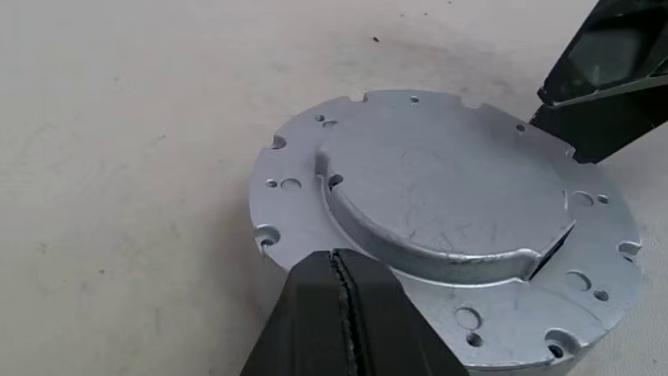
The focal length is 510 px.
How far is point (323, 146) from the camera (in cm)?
12.8
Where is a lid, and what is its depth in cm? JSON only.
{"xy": [448, 195], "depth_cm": 11.6}
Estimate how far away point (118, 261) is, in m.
0.15
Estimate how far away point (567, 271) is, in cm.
10.7
